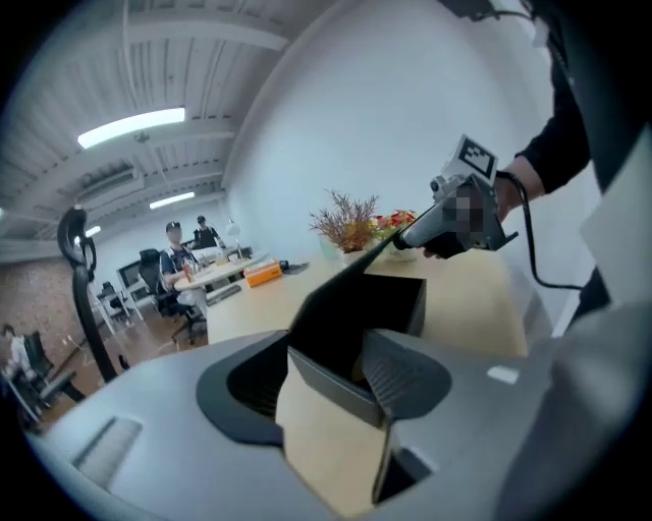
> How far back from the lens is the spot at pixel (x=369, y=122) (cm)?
80.8
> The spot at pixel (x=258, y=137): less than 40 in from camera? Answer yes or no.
No.
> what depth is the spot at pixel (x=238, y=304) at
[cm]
50.6
